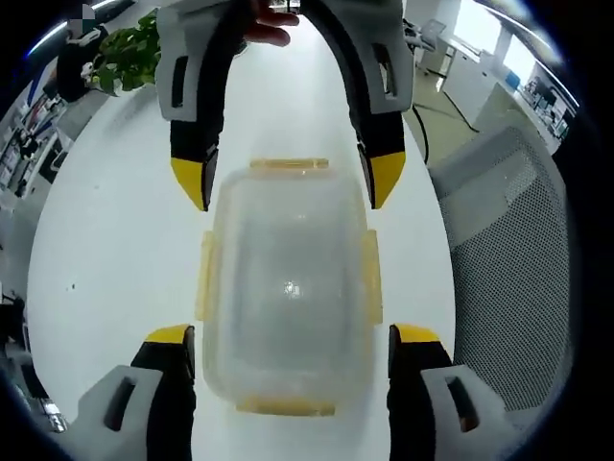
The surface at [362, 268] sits 0.199 m from the camera.
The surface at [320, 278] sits 0.197 m from the camera.
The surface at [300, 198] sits 0.231 m from the camera.
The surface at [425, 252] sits 0.203 m from the camera.
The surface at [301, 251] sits 0.207 m from the camera.
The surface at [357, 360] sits 0.166 m from the camera.
